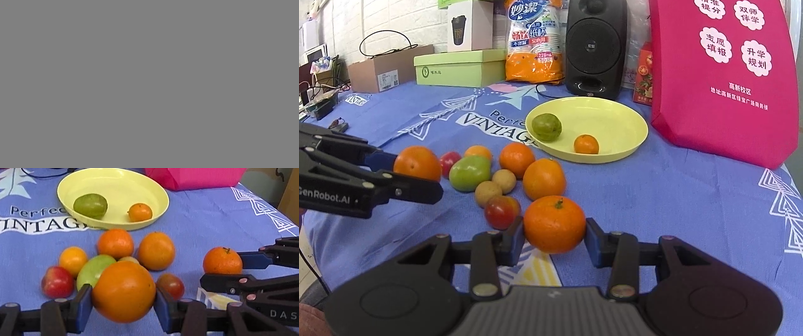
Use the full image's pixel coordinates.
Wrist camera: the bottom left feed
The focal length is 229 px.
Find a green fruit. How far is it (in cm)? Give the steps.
Location: (90, 206)
Opposite edges: (75, 199), (106, 210)
Size in the image = √((106 - 75)² + (210 - 199)²) = 33 px
Real size ≈ 4.7 cm
Depth = focal length · real size / size in the image = 229 · 4.7 / 33 = 32.6 cm
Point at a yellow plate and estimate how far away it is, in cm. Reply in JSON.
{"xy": [145, 186], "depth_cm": 42.3}
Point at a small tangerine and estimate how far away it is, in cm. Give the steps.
Location: (139, 213)
Opposite edges: (128, 214), (151, 210)
Size in the image = √((151 - 128)² + (214 - 210)²) = 23 px
Real size ≈ 3.4 cm
Depth = focal length · real size / size in the image = 229 · 3.4 / 23 = 33.9 cm
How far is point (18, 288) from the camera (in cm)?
20.6
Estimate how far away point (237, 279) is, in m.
0.173
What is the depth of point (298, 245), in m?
0.181
